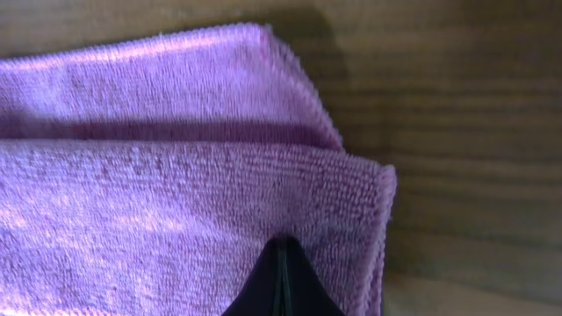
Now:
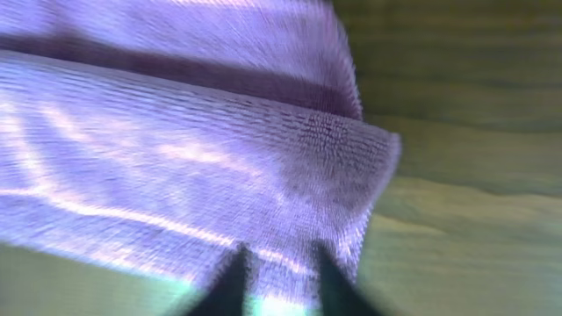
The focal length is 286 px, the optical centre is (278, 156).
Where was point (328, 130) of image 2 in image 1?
moved
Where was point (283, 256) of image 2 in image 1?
out of view
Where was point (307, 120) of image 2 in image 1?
moved
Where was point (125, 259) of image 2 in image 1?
out of view
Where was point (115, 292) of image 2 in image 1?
out of view
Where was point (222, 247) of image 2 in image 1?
out of view
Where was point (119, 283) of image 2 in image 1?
out of view
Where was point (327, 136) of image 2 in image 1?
moved
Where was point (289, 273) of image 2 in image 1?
out of view
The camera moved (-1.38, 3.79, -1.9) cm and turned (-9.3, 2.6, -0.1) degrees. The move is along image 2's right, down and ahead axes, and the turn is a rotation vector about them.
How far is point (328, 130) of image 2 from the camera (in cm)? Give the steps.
Match in image 1: it moved, so can't triangulate
Estimated depth ≈ 12.0 cm
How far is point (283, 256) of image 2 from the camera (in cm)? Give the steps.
Match in image 1: out of view, so can't triangulate
Estimated depth ≈ 14.4 cm
